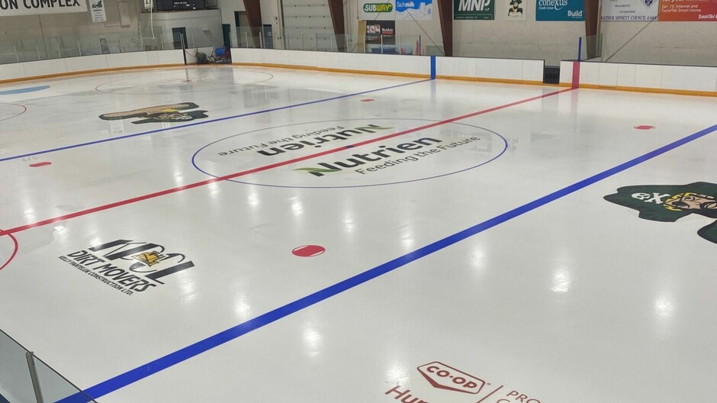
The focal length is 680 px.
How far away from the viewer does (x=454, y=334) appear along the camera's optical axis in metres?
5.19

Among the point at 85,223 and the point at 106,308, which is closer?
the point at 106,308

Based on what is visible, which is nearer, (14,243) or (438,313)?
(438,313)

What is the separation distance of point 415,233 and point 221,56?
24.0m

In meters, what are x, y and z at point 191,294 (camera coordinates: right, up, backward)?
(-1.52, -0.85, -6.12)

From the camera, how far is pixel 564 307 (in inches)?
219

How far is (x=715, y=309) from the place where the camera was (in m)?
5.45

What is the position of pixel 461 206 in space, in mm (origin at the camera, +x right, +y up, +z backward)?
(1256, -61, -8273)

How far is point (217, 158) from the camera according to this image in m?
11.4

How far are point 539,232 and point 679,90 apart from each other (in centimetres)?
1058

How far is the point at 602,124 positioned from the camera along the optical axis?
42.3ft

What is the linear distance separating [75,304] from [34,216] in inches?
127

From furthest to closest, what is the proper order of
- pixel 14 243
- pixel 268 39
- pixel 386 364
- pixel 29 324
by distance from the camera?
pixel 268 39
pixel 14 243
pixel 29 324
pixel 386 364

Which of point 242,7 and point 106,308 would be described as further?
point 242,7

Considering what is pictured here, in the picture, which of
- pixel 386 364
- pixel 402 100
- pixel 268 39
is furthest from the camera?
pixel 268 39

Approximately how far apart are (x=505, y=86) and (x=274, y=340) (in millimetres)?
14758

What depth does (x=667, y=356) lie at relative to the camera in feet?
15.6

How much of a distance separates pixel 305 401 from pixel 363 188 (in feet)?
16.5

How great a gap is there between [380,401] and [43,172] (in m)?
8.67

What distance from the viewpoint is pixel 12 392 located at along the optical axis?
3994 millimetres

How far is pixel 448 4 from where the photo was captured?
22328mm

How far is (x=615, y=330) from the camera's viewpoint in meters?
5.18

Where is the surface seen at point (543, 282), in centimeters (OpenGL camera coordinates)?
(166, -72, -607)
